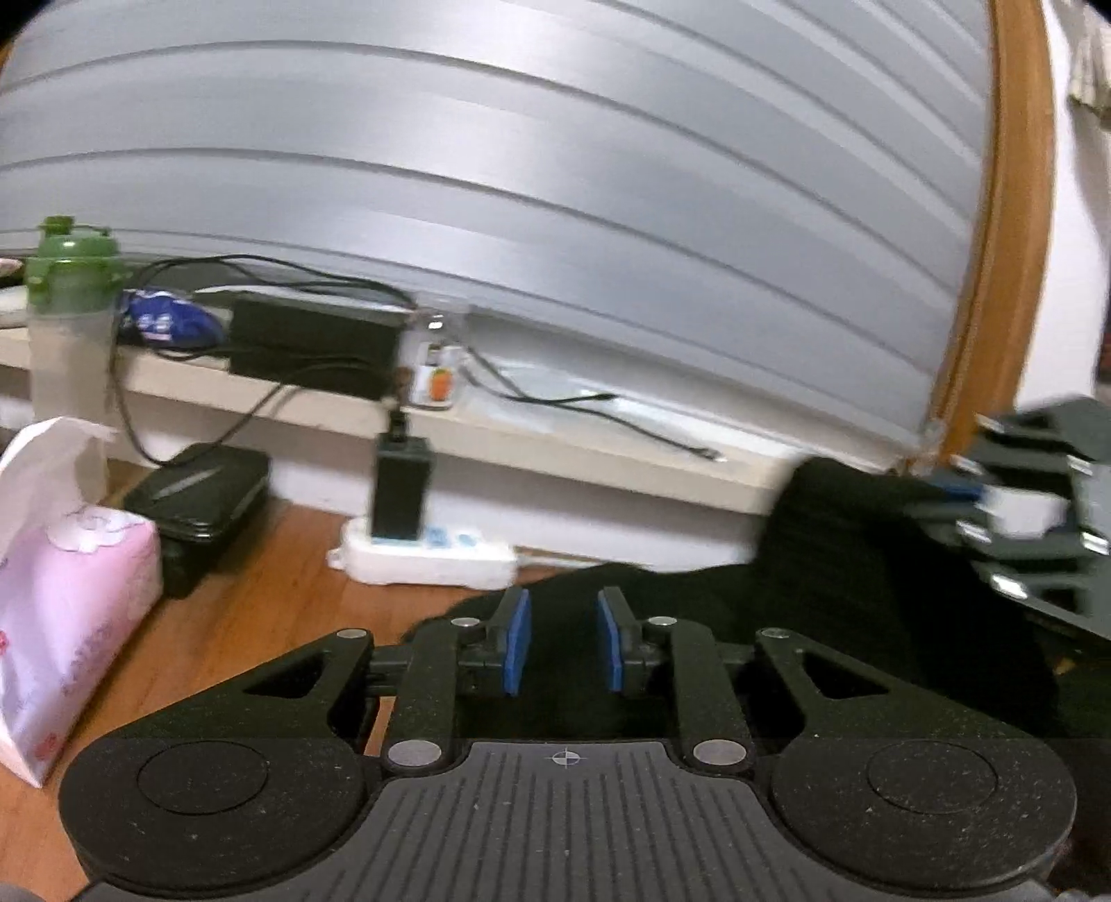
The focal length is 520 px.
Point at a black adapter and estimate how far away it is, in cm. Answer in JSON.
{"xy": [403, 458], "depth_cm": 33.3}
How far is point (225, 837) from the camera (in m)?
0.037
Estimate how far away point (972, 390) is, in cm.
53.9
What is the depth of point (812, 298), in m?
0.505
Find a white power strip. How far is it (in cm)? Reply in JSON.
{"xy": [445, 556], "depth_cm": 36.2}
